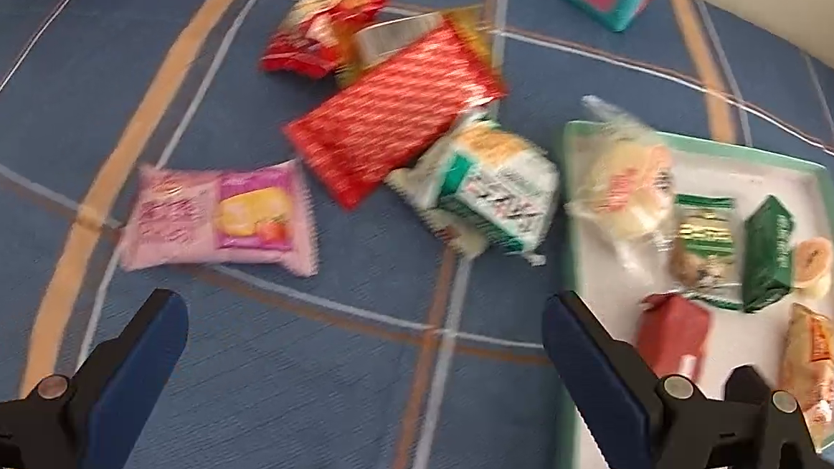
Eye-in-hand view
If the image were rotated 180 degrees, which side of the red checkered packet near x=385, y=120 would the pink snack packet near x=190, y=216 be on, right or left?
Right
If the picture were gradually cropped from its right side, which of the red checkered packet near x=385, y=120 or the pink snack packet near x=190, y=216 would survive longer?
The pink snack packet
